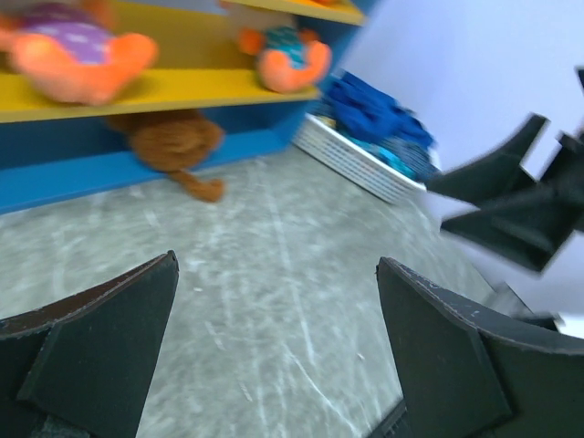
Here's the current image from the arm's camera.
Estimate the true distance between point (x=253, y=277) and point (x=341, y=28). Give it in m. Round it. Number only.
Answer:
0.39
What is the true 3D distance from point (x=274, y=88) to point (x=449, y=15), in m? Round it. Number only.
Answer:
0.48
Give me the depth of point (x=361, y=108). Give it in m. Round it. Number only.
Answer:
0.68
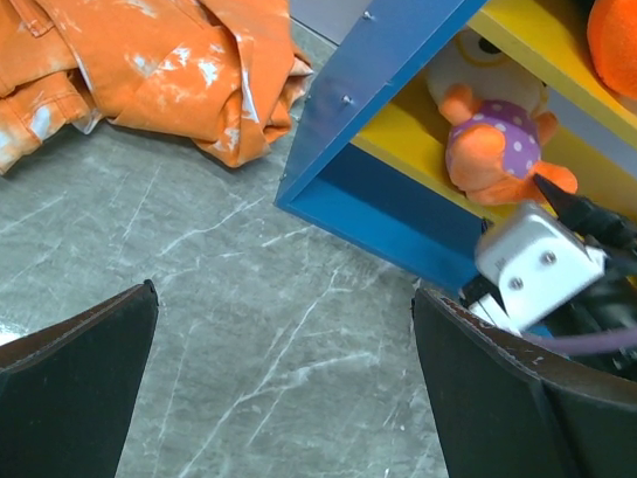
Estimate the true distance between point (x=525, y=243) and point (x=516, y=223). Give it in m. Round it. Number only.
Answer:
0.01
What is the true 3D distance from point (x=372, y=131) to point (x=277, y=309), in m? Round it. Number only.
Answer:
0.19
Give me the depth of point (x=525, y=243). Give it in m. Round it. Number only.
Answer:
0.23
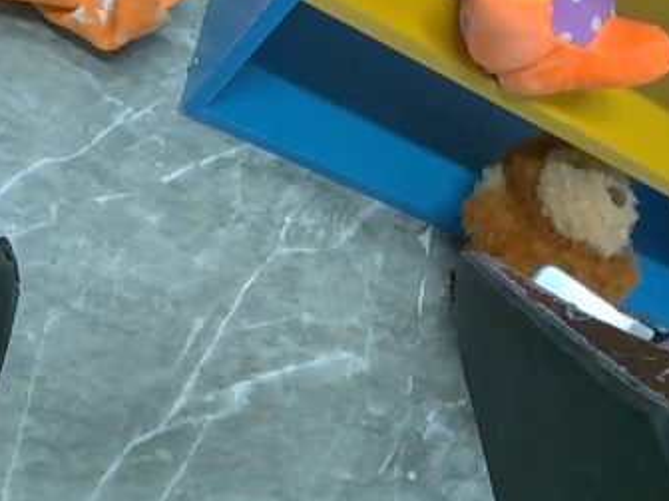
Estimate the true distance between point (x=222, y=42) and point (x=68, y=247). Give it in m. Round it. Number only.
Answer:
0.15
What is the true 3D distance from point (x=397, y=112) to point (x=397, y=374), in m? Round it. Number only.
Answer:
0.19
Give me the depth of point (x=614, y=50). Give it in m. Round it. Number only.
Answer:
0.39
